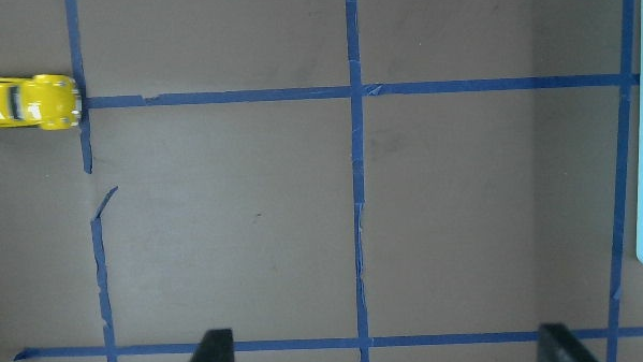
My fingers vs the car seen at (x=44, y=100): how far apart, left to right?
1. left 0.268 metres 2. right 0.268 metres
1. left 0.268 metres
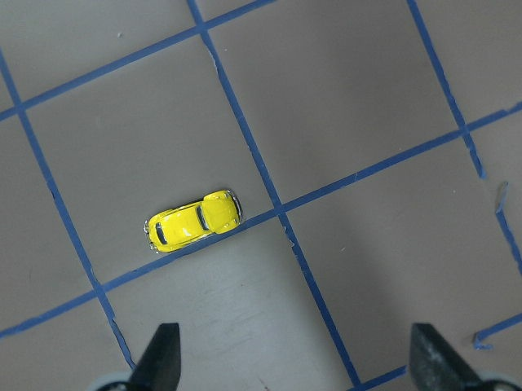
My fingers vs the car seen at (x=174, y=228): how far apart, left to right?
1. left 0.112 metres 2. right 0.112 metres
1. left 0.112 metres
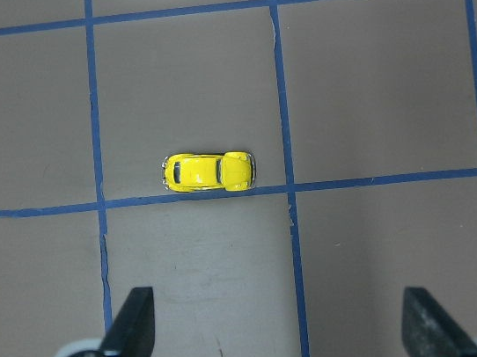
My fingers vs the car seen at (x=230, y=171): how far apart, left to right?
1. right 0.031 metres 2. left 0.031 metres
2. left 0.031 metres
